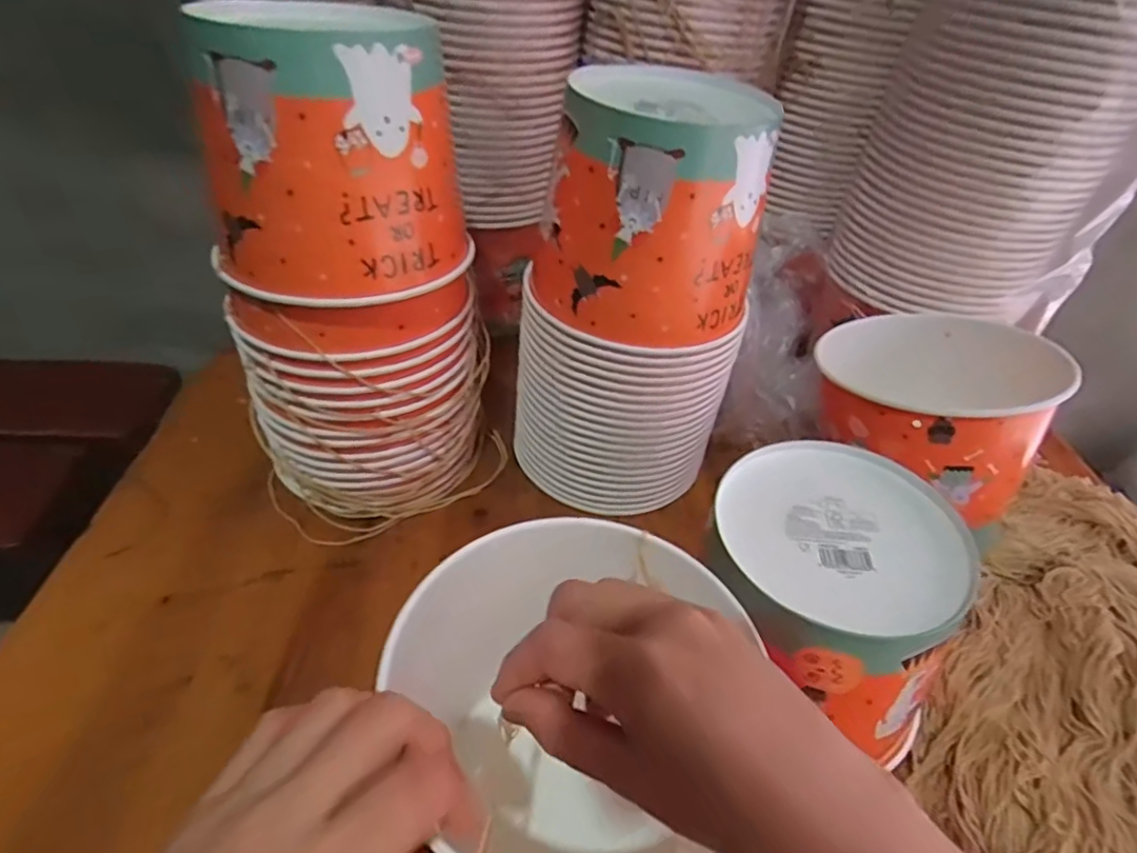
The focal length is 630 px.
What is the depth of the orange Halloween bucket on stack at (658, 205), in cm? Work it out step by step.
Endpoints: (684, 68), (632, 346)
True span ≈ 18.9 cm
Span in the image = sqrt((684 - 632)^2 + (346 - 68)^2) = 283 px
Depth = focal length * true span / span in the image = 630 * 18.9 / 283 = 42.1 cm
